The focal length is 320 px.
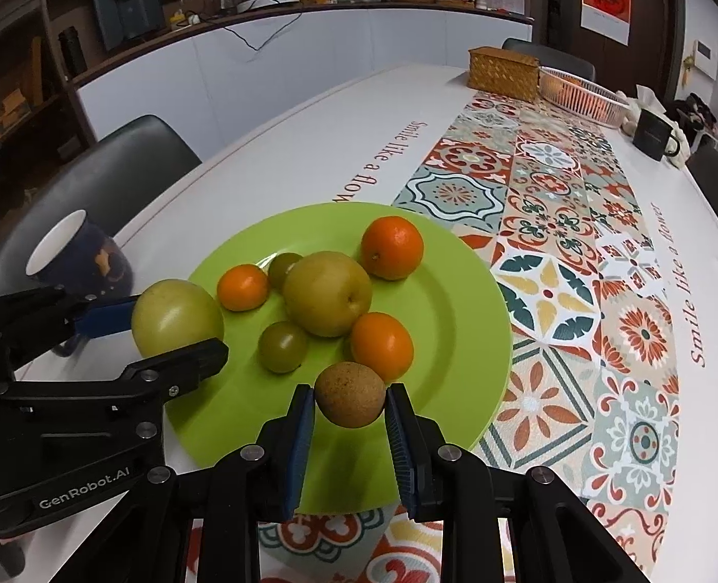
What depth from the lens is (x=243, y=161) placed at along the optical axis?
0.376 metres

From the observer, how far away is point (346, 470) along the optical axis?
0.131 m

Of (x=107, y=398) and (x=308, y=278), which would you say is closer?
(x=107, y=398)

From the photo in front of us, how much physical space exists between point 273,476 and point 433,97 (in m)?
0.637

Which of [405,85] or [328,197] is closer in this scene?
[328,197]

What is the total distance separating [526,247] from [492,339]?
11.6cm

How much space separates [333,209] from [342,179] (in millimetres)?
89

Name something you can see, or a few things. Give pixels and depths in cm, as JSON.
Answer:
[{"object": "small brown round fruit", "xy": [351, 403], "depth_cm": 10.7}]

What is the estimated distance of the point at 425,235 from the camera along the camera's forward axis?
22.4 cm

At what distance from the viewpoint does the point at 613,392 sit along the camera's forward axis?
0.152 metres

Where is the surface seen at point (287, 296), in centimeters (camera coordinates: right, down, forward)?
(-3.9, 0.3, 17.0)

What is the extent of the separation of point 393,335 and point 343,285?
3.6cm

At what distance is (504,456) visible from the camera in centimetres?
14.1

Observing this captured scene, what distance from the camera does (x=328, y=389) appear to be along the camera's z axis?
0.111 m

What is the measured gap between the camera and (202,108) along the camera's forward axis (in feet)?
2.590

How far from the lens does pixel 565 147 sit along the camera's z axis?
1.256ft

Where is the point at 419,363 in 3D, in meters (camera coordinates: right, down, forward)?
(0.034, 0.041, 0.175)

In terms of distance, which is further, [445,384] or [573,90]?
[573,90]
